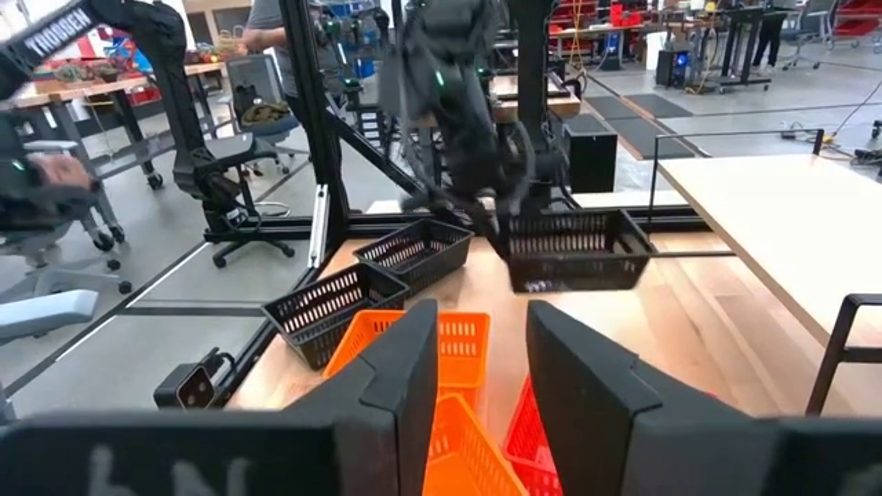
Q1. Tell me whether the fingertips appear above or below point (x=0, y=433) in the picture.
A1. The fingertips appear above point (x=0, y=433) in the picture.

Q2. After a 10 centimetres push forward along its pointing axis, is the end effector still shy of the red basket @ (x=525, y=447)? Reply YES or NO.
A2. YES.

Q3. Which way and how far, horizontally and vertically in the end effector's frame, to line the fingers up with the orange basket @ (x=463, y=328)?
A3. It's 0.02 metres right and 0.20 metres down in the gripper's frame.

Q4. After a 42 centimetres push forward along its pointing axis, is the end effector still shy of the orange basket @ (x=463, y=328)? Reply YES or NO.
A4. NO.

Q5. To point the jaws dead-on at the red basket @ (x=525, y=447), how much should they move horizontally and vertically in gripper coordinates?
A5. To line the gripper up with the red basket @ (x=525, y=447) in its own frame, it should move 0.06 metres right and 0.22 metres down.

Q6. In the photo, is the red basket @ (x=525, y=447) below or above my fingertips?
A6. The red basket @ (x=525, y=447) appears below the fingertips in the photo.

